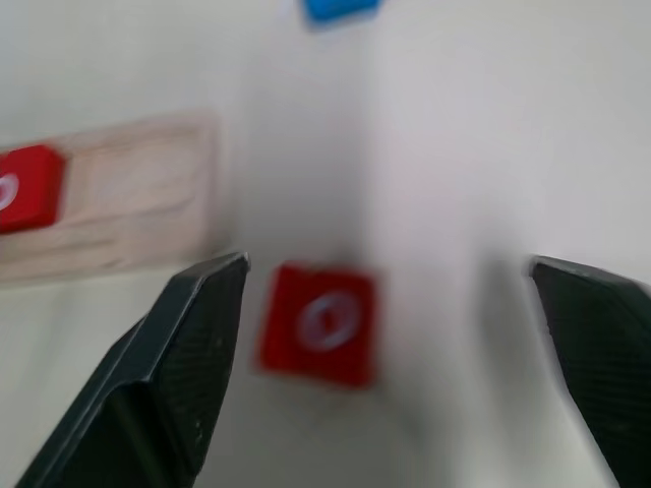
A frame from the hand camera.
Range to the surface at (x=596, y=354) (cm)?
7 cm
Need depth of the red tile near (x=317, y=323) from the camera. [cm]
10 cm
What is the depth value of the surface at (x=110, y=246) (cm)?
13 cm
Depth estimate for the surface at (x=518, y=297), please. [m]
0.11 m
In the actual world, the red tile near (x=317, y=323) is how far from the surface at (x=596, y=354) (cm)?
6 cm
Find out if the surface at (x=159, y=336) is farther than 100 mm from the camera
No
